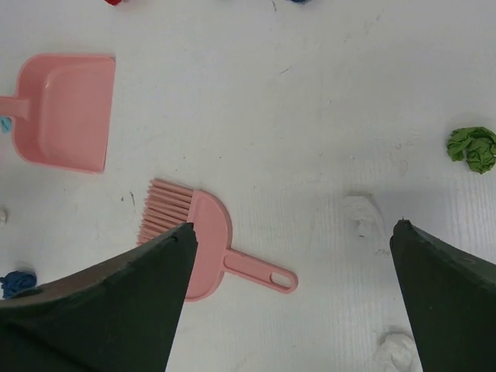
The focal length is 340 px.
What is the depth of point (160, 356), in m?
0.112
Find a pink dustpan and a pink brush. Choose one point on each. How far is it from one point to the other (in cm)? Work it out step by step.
Pink dustpan: at (57, 108), depth ≈ 42.8 cm
Pink brush: at (178, 204), depth ≈ 36.8 cm
Gap across the image ≈ 21.6 cm
Depth gap = 42.8 − 36.8 = 6.0 cm
Total distance = √(gap across the image² + depth gap²) = √(21.6² + 6.0²) = 22.4 cm
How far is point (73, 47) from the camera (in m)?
0.417
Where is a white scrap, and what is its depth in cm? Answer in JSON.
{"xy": [395, 356], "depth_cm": 28.8}
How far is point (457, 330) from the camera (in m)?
0.088
